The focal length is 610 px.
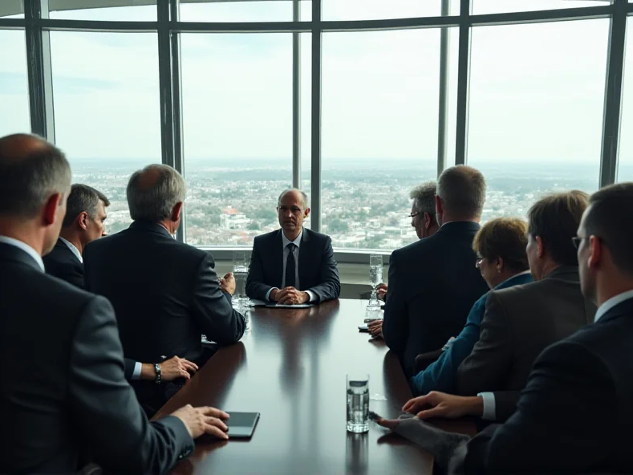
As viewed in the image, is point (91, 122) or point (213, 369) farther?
point (91, 122)

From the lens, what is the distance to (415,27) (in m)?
5.75

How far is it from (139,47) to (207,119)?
978 mm

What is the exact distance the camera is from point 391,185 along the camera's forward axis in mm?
6172

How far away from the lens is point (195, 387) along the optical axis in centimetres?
228

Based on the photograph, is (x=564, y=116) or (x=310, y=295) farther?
(x=564, y=116)

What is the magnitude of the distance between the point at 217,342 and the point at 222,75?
3939mm

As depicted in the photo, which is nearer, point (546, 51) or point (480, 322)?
point (480, 322)

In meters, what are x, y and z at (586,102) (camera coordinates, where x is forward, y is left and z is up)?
(5.44, -2.40, 1.20)

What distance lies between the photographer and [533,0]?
5.45 metres

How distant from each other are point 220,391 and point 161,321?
1.87 feet

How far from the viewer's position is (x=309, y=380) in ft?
7.83

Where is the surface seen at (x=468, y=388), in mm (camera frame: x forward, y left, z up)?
(2057, -512, -508)

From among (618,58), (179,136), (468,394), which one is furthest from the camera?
(179,136)

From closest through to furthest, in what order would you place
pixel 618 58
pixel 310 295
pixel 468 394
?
pixel 468 394 < pixel 310 295 < pixel 618 58

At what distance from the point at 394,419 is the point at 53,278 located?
1.13 meters

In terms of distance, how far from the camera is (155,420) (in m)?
1.84

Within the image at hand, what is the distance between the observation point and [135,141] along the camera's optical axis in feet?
20.6

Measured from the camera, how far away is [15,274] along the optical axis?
1394mm

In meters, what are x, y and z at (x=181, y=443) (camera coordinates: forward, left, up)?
(1.64, 0.36, -0.55)

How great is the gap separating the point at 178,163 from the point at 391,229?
2.29 m

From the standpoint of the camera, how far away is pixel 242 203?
647cm

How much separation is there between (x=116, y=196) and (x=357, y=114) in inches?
106
